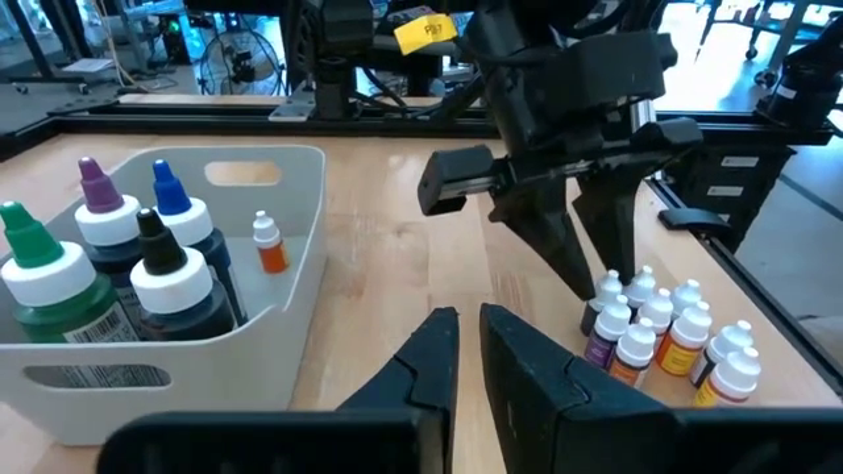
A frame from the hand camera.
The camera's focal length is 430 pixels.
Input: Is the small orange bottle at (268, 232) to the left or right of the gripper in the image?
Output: left
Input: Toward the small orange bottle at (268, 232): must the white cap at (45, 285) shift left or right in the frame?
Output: right
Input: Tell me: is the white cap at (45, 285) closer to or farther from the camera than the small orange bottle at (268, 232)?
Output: closer
